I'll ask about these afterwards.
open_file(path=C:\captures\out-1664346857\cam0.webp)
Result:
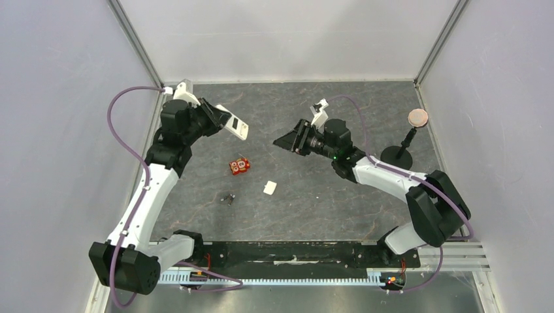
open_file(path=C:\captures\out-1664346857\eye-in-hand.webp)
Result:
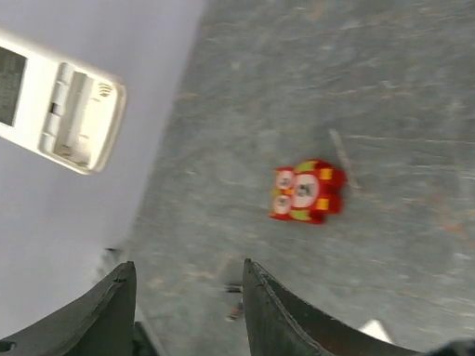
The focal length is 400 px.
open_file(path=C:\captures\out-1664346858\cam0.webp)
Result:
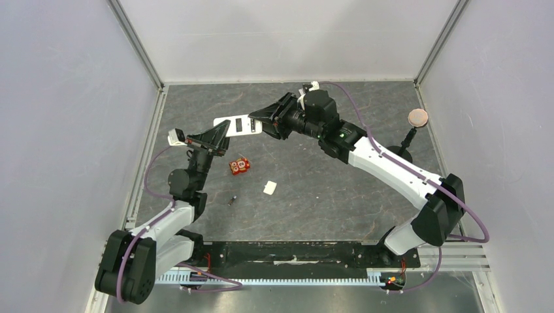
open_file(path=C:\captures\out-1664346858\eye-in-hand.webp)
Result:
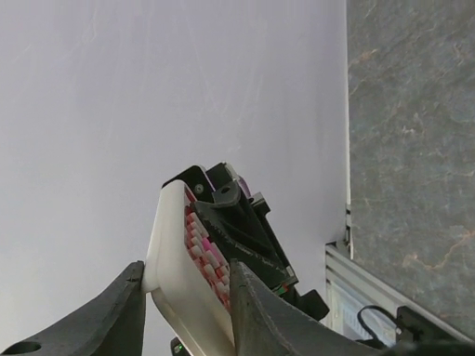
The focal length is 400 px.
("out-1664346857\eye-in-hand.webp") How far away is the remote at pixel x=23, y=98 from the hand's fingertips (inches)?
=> 5.2 in.
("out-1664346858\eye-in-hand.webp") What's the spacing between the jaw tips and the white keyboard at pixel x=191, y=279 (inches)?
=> 0.7 in.
